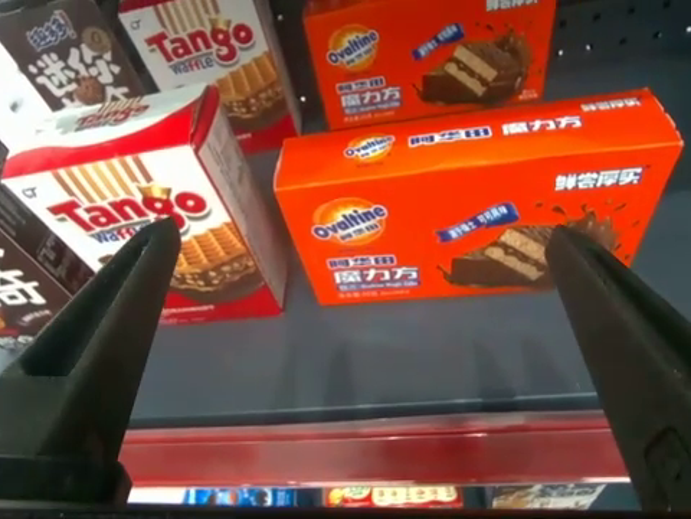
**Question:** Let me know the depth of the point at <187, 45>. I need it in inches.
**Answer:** 13.2 inches.

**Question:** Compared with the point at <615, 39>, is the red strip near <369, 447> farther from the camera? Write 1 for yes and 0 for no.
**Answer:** 0

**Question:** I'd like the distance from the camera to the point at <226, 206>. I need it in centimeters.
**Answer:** 22.3 centimeters.

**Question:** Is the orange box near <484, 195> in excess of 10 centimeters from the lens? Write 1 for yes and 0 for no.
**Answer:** 1

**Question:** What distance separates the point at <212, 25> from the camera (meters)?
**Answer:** 0.325 meters.

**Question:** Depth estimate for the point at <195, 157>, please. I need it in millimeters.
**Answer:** 199 millimeters.

